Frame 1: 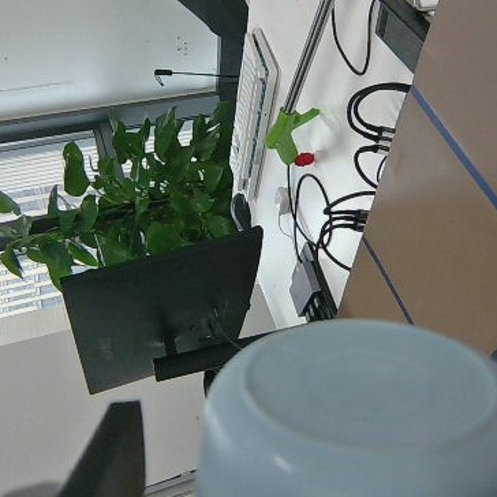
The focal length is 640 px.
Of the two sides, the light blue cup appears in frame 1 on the right.
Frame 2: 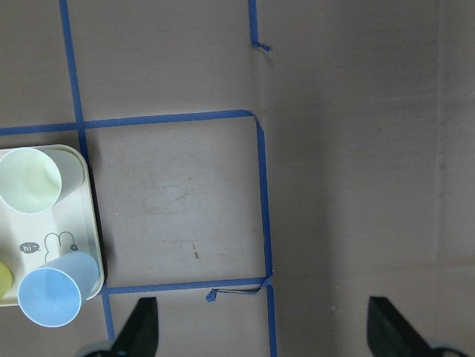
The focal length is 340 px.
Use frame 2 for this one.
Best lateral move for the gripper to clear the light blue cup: right.
